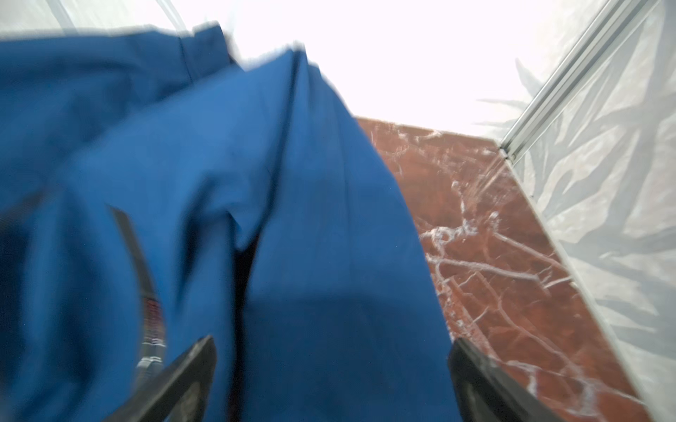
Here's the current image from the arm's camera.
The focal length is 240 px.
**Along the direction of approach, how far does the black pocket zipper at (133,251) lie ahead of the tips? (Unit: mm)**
62

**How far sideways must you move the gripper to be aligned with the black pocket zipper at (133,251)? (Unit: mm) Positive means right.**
-120

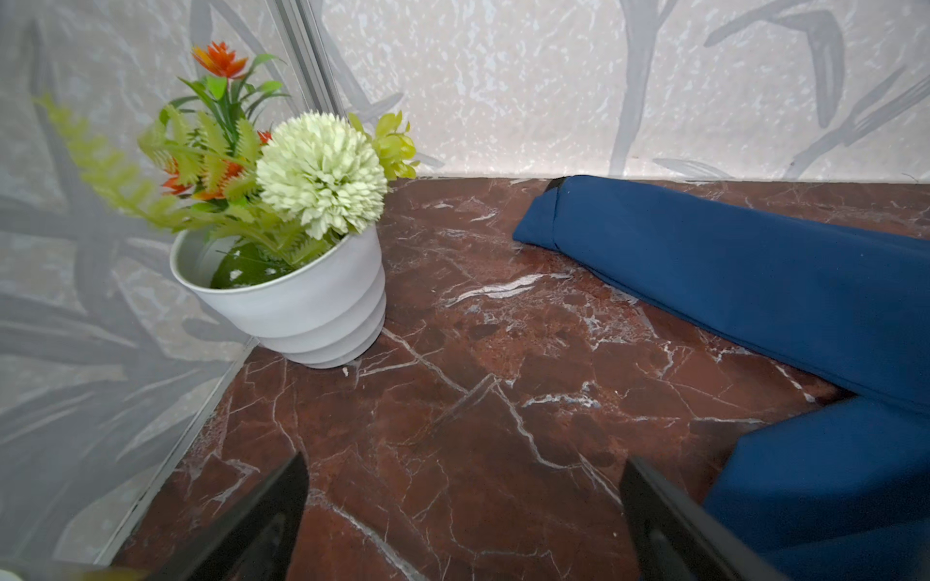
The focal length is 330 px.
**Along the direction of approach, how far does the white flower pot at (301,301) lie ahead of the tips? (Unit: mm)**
114

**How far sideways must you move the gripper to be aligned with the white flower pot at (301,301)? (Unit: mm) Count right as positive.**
-96

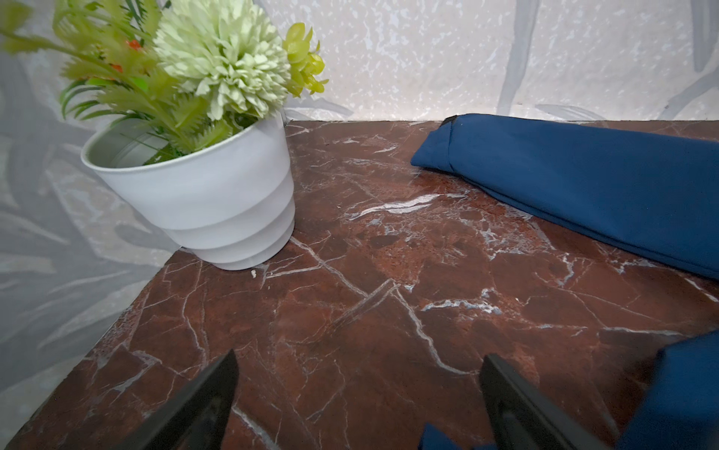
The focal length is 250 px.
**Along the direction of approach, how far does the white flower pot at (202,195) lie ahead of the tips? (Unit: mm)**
87

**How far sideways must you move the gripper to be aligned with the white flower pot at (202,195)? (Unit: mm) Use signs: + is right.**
-95

